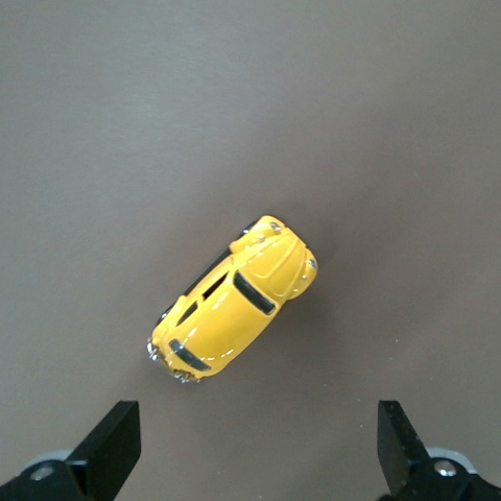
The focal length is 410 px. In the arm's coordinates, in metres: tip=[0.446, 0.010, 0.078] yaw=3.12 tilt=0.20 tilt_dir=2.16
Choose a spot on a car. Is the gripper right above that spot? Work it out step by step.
Car: at (232, 304)
Spot straight below the gripper: (253, 339)
Offset right in the picture: about -0.010 m
Offset up in the picture: about 0.023 m
Picture right, in the arm's axes = (cos(yaw), sin(yaw)) = (cos(3.12), sin(3.12)) = (-1.000, 0.022)
Picture up, in the arm's axes = (-sin(yaw), cos(yaw)) = (-0.022, -1.000)
Move = offset right * picture right + offset up * picture up = -0.010 * (-1.000, 0.022) + 0.023 * (-0.022, -1.000) = (0.009, -0.023) m
Goal = tip + move = (0.446, 0.010) + (0.009, -0.023) = (0.455, -0.013) m
Length of the move = sqrt(0.009^2 + (-0.023)^2) = 0.025 m
Lined up (within 0.02 m)? 0.025 >= 0.02, so no
